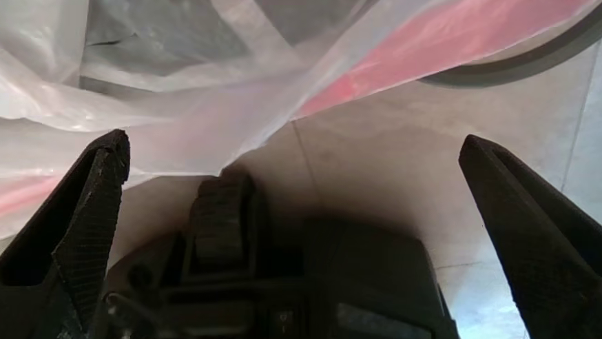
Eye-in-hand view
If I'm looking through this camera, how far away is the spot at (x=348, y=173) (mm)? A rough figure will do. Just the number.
564
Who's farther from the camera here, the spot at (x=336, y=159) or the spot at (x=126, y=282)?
spot at (x=336, y=159)
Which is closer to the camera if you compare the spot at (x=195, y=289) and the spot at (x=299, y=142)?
spot at (x=195, y=289)
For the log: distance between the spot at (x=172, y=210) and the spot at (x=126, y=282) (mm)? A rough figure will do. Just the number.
126
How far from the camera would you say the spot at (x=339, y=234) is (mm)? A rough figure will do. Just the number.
593
